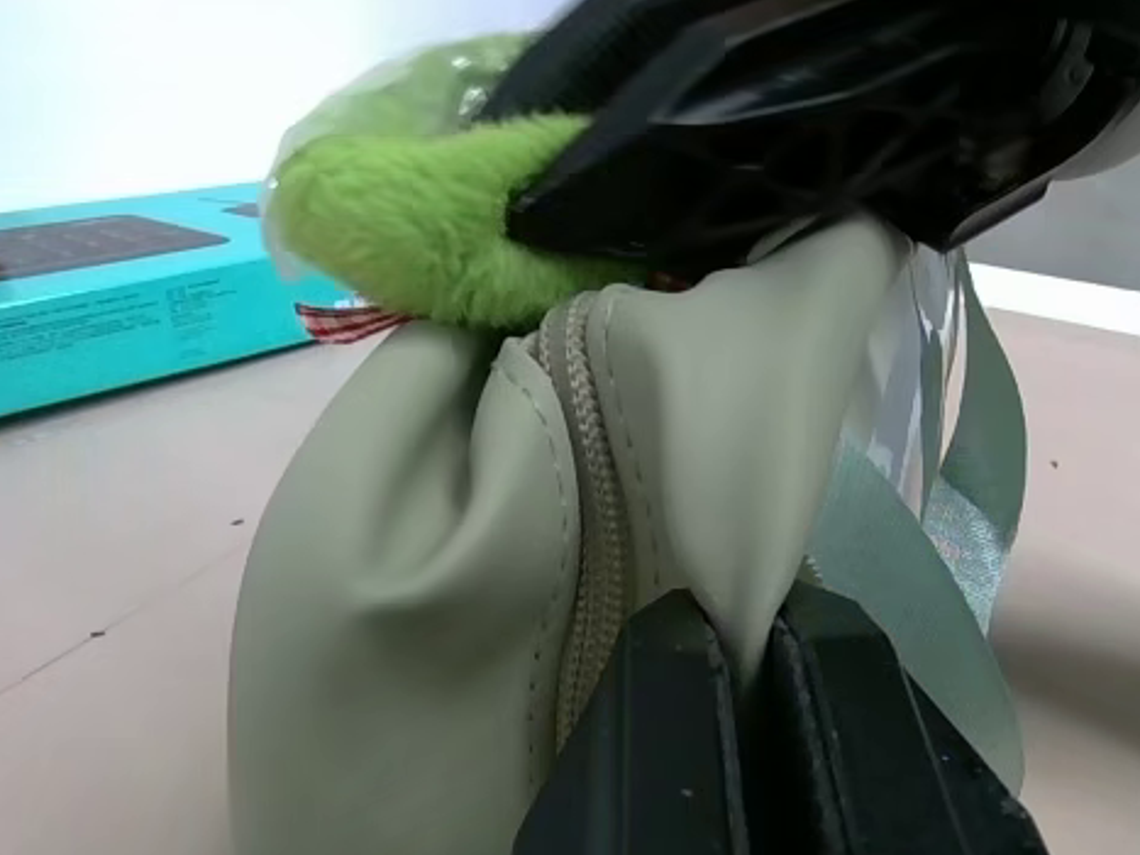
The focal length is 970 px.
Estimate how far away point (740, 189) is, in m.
0.114
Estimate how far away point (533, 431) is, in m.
0.104
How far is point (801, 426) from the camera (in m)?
0.099
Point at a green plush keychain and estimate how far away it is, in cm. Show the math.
Position in the image: (394, 191)
Edge pixels: (294, 252), (550, 163)
Apparent size = √((550 − 294)² + (252 − 163)²) = 271 px
Real size ≈ 3.1 cm
Distance from the camera = focal length × real size / apparent size = 970 × 3.1 / 271 = 11.1 cm
